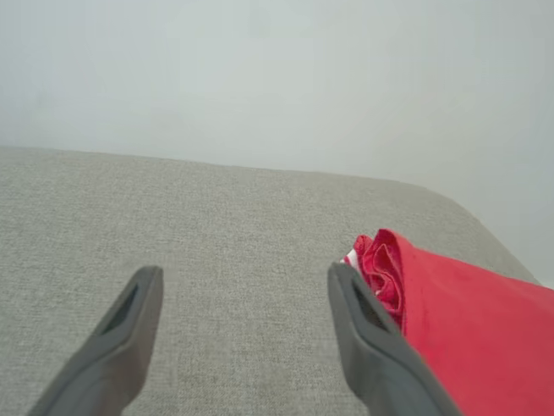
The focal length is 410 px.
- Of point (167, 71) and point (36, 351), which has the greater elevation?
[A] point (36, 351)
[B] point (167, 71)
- B
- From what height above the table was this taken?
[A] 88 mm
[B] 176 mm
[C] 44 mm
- B
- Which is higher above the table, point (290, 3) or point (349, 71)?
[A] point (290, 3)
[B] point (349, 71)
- A
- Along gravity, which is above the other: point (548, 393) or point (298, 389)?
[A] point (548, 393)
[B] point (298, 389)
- A
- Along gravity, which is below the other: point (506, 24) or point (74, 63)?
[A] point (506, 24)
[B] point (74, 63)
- B
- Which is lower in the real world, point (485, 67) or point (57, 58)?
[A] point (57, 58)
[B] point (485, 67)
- A
